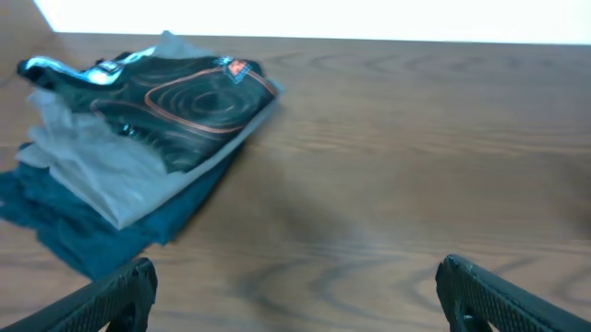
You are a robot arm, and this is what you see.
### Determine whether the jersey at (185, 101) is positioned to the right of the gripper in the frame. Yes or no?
No.

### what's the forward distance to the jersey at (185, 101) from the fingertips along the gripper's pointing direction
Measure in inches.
~11.8 in.

